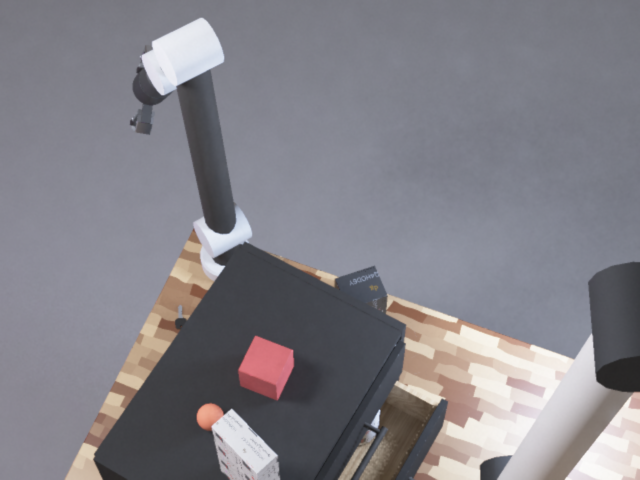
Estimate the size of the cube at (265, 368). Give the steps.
Physical size ≈ 7.5 cm
Endpoints: (256, 391), (275, 344)
Apparent size = sqrt((275 - 256)^2 + (391 - 344)^2) = 51 px
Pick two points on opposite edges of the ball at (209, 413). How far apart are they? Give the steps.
Physical size ≈ 3.6 cm
Endpoints: (201, 425), (216, 405)
Apparent size = sqrt((216 - 201)^2 + (425 - 405)^2) = 25 px
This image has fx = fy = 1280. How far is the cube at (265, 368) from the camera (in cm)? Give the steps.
Distance = focal length * physical size / apparent size = 1280 * 7.5 / 51 = 188.2 cm
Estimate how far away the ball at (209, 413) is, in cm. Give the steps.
Distance = focal length * physical size / apparent size = 1280 * 3.6 / 25 = 184.3 cm
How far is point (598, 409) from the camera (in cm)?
151.3
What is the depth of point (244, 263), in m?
1.999
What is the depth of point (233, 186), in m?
3.288
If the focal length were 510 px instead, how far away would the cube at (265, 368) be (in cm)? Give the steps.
Distance = focal length * physical size / apparent size = 510 * 7.5 / 51 = 75.0 cm
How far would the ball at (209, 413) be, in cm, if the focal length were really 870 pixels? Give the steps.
Distance = focal length * physical size / apparent size = 870 * 3.6 / 25 = 125.3 cm
